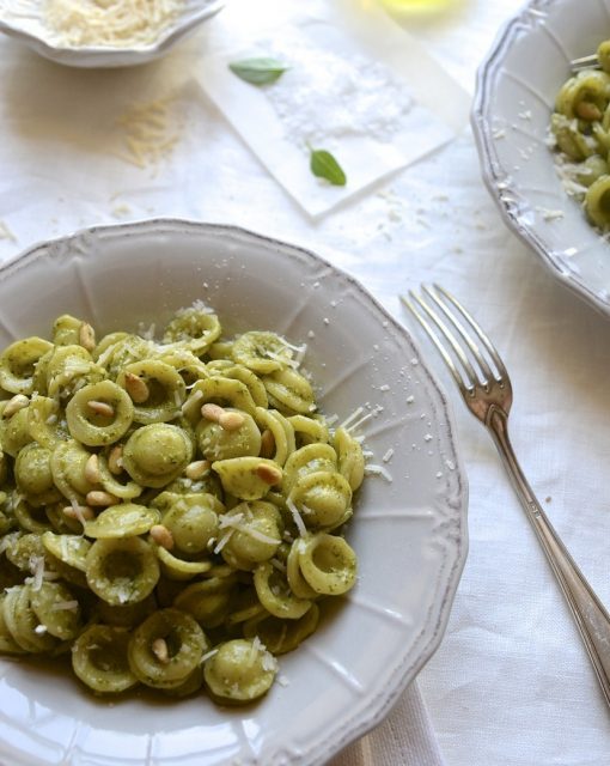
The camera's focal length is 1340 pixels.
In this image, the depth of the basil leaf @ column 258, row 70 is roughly 667 mm.
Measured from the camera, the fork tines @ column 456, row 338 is 581 mm away.
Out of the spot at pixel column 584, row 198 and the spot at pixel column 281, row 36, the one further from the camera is the spot at pixel column 281, row 36.
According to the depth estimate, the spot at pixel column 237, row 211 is 630 mm from the camera.
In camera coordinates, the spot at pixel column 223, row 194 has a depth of 635 mm.
